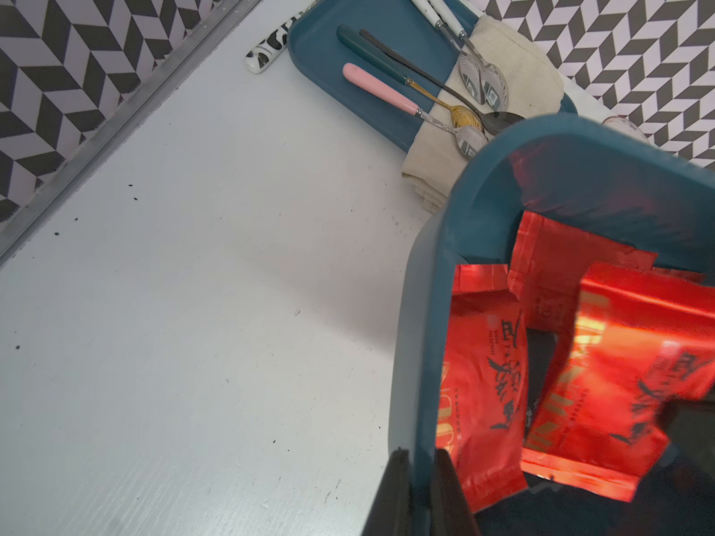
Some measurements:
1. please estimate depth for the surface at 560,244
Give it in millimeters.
157 millimeters.
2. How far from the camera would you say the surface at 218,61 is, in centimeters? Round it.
33 centimeters.
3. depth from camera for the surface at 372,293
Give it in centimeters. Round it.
29 centimeters.
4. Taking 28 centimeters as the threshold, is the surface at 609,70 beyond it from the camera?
Yep.
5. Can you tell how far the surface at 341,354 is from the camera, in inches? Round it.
11 inches.
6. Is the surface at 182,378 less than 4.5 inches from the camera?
Nope.
